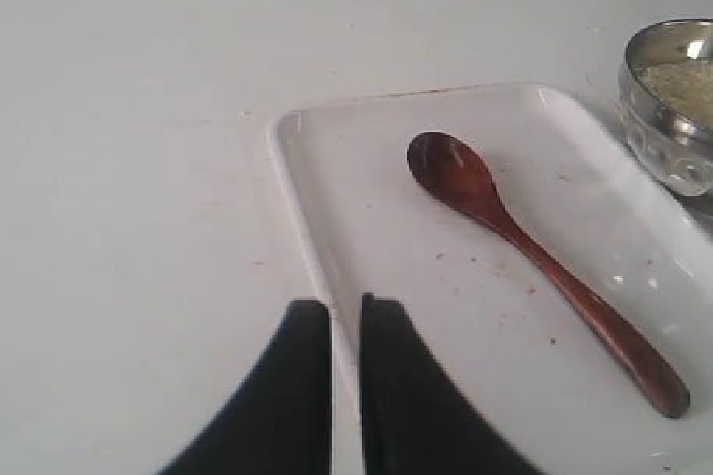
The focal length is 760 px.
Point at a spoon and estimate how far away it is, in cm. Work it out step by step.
Pixel: (546, 267)
Edges: (416, 138), (689, 399)
Size in pixels = sqrt((689 - 416)**2 + (399 - 138)**2) = 378 px
True size ~ 19.6 cm
Distance from the camera = focal length * true size / size in pixels = 760 * 19.6 / 378 = 39.4 cm
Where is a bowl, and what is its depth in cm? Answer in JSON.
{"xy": [710, 162], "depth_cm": 41.7}
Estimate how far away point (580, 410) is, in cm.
34.1
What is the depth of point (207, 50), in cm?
57.0
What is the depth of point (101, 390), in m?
0.336
